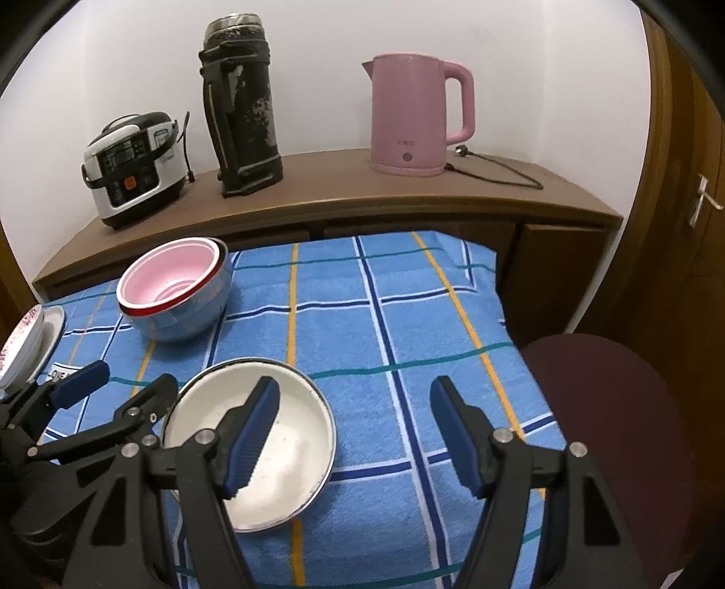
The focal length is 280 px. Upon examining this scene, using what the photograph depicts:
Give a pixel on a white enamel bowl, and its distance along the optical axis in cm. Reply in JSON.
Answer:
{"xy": [295, 444], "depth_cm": 15.2}

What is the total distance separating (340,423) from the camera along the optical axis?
17.9 centimetres

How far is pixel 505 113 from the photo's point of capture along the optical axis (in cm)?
57.0

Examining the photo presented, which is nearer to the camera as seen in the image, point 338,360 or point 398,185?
point 338,360

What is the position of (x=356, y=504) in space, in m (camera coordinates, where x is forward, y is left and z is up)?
(0.136, -0.001, -0.116)

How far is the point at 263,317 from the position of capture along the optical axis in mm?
256

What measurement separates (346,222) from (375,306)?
171 mm

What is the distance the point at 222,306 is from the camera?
0.239 metres

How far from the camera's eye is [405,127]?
384 mm

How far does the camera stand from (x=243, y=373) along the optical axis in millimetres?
162

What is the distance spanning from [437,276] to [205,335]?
248 millimetres

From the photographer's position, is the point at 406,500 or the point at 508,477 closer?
the point at 508,477

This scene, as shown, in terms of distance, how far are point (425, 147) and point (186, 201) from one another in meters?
0.443

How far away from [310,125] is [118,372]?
67.3cm

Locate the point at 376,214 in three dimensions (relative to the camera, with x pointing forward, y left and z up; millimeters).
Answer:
(376, -31, 134)

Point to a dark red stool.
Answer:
(612, 431)

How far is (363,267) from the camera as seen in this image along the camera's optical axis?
1.010ft

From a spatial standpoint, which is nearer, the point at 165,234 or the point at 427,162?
the point at 165,234

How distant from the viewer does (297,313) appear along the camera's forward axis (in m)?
0.258
